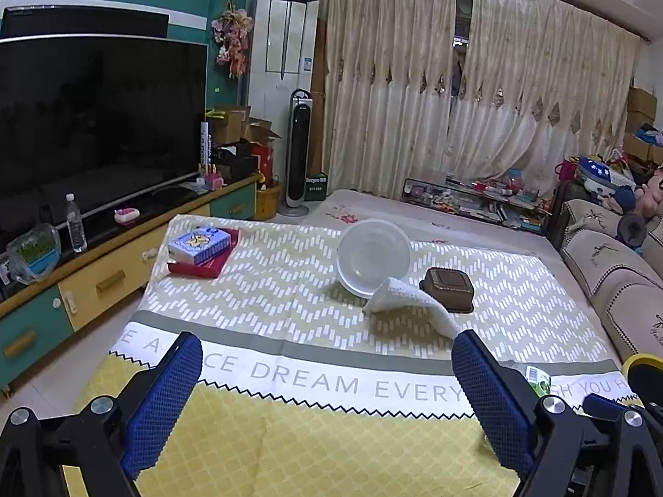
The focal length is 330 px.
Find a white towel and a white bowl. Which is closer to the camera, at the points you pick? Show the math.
White towel: at (395, 293), depth ~ 31.9 cm
White bowl: at (374, 250), depth ~ 38.6 cm
Comparison: 31.9 < 38.6
Answer: white towel
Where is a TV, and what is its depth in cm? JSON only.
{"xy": [92, 117], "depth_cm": 113.8}
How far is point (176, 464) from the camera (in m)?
0.181
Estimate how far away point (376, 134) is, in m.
2.787
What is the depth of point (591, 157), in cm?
211.9
